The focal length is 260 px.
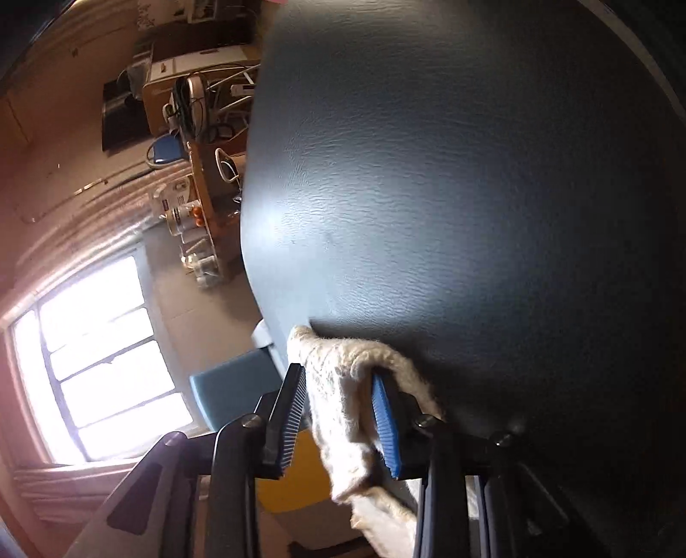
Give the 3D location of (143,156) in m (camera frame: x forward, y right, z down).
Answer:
(1.155, -1.217, -0.869)

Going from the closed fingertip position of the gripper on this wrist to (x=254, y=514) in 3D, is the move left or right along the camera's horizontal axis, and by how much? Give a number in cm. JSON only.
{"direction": "left", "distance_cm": 2.0}

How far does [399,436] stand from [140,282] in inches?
61.46

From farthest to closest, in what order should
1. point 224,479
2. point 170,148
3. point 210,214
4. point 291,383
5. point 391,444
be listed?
1. point 170,148
2. point 210,214
3. point 291,383
4. point 391,444
5. point 224,479

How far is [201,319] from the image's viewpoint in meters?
1.24

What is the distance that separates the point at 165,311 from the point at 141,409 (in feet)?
1.98

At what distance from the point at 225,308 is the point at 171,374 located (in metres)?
0.48

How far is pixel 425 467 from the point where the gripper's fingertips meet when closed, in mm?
75

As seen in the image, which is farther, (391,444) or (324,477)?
(324,477)

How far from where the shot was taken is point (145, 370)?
3.732 ft

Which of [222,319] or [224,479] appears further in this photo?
[222,319]

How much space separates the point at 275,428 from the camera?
0.239 feet

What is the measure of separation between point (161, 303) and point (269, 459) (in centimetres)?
145.4

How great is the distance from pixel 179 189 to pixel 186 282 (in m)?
0.49

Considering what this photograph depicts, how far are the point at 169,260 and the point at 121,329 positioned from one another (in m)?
0.51

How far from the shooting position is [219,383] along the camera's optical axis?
98.1 cm

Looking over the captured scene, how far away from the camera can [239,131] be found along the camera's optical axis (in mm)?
990

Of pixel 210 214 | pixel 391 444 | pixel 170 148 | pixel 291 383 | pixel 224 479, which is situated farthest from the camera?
pixel 170 148

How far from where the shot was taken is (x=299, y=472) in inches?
38.07

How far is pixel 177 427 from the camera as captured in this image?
3.727 feet

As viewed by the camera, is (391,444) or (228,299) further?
(228,299)

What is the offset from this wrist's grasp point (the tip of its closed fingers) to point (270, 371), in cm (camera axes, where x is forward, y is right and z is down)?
(89.0, -27.4, 27.5)

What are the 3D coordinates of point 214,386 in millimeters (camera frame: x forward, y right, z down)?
(975, -516, 382)

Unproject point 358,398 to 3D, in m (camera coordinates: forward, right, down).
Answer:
(0.127, 0.011, 0.052)

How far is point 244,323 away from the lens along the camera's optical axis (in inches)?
51.22

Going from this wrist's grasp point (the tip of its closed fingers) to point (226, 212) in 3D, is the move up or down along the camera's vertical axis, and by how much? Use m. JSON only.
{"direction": "up", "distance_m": 0.347}

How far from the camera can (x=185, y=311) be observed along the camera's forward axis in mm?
1221
